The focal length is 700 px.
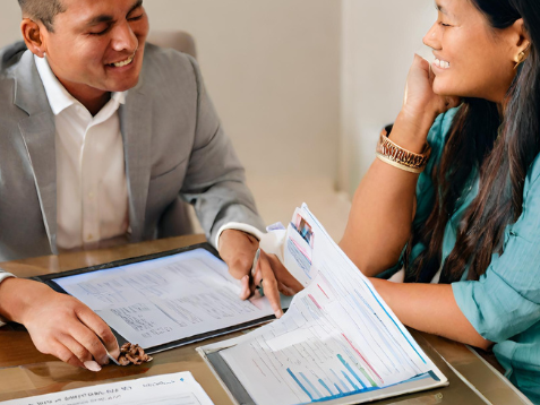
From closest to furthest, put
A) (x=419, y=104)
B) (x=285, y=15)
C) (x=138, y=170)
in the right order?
(x=419, y=104), (x=138, y=170), (x=285, y=15)

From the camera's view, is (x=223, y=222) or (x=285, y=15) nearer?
(x=223, y=222)

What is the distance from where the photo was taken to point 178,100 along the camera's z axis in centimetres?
158

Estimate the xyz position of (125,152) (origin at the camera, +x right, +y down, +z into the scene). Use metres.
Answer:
(-0.31, -0.11, 1.51)

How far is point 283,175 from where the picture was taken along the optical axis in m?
3.42

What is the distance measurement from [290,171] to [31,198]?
6.84 ft

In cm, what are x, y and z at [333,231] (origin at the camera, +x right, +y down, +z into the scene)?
(29, 13, 321)

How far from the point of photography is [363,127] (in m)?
3.34

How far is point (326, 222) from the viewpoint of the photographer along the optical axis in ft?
10.7

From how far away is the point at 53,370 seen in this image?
0.95 metres

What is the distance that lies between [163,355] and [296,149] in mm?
2473

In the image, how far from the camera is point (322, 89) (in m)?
3.34

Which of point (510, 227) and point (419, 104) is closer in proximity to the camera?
point (510, 227)

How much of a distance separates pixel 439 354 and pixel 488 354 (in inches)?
3.6

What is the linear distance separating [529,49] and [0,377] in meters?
0.88

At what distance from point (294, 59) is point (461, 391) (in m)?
2.49

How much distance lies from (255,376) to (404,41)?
7.31 ft

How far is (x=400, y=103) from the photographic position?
3001 mm

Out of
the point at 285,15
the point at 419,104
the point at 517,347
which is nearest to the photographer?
the point at 517,347

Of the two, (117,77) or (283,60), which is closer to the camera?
(117,77)

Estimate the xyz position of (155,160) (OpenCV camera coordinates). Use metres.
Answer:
(-0.25, -0.09, 1.55)

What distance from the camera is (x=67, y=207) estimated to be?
4.97 ft

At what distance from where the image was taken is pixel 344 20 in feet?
10.6
